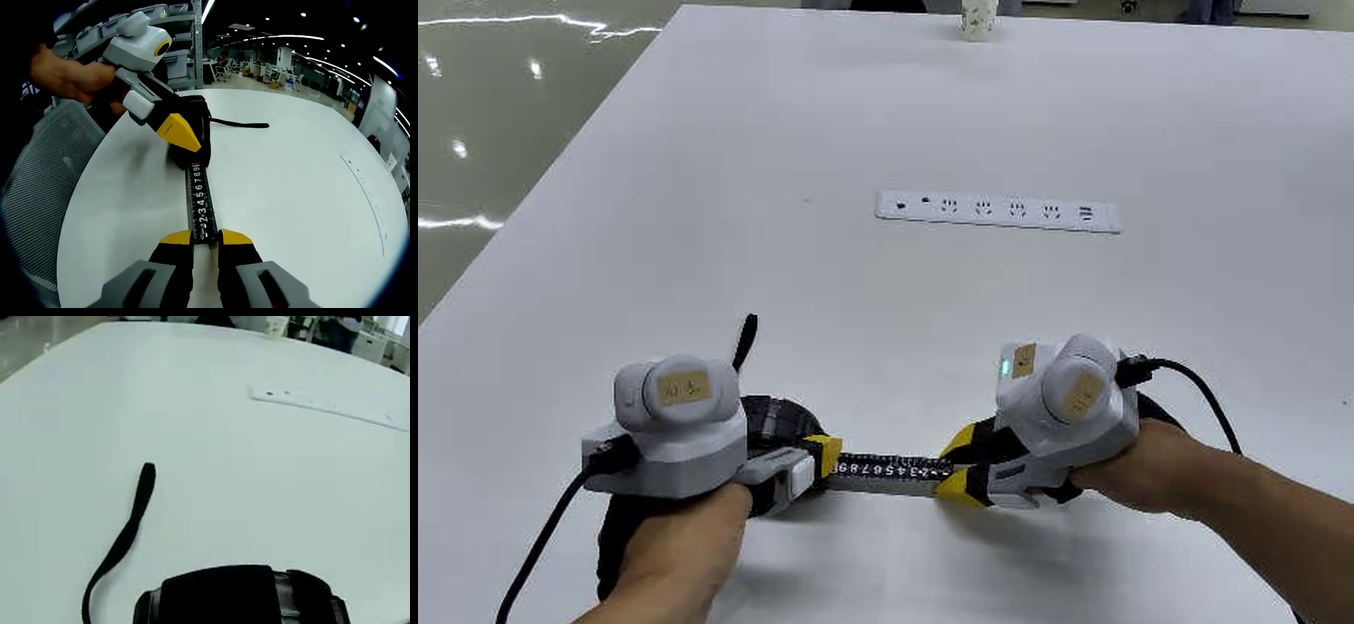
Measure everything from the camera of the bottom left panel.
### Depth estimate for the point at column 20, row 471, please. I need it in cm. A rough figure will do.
25

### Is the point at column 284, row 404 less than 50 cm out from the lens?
yep

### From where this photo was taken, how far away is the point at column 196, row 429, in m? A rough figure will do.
0.33

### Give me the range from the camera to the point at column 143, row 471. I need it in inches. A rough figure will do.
10

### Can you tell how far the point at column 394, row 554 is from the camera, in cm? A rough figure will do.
20

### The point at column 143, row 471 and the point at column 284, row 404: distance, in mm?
263

